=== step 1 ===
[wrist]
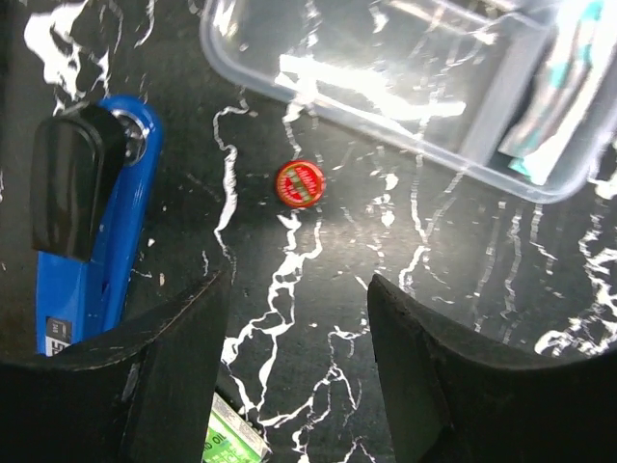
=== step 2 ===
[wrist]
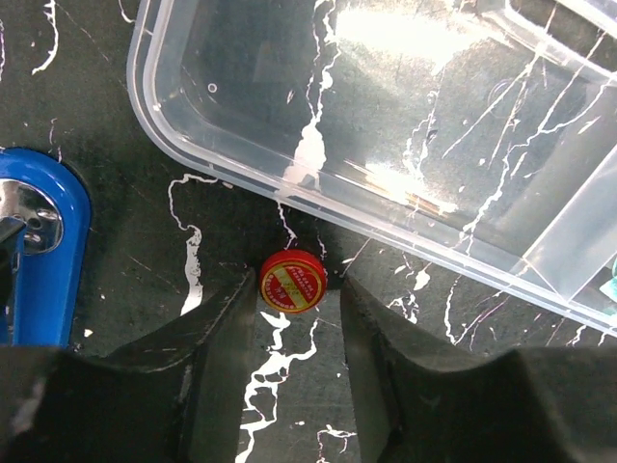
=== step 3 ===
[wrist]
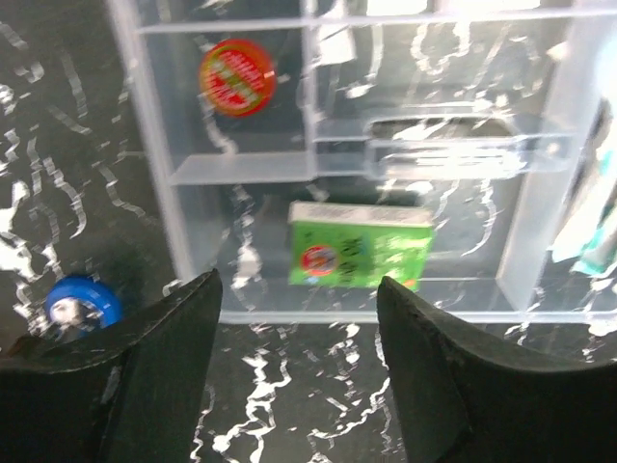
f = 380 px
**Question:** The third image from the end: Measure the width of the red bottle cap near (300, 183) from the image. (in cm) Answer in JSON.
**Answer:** {"estimate_cm": 2.7}

